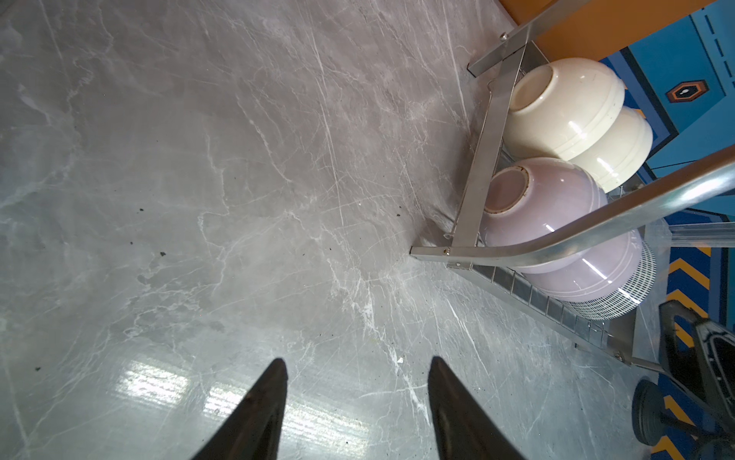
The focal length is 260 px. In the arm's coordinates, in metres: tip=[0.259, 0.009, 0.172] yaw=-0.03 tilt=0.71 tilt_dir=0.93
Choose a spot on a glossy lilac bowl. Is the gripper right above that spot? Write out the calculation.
Glossy lilac bowl: pixel (542, 192)
Where the gripper would land: (283, 300)
Error right in the picture ≈ 0.196 m
Error up in the picture ≈ 0.090 m
Picture right, in the arm's axes = (cos(yaw), sin(yaw)) = (cos(-0.03), sin(-0.03)) = (1.000, -0.030)
Picture up, in the arm's axes = (-sin(yaw), cos(yaw)) = (0.030, 1.000)
Move = error right * picture right + error up * picture up = 0.196 * (1.000, -0.030) + 0.090 * (0.030, 1.000) = (0.199, 0.084) m
Target = tip + move = (0.259, 0.009) + (0.199, 0.084) = (0.458, 0.093) m
Distance to move = sqrt(0.199^2 + 0.084^2) = 0.216 m
Lined up (within 0.02 m)? 0.216 >= 0.02, so no
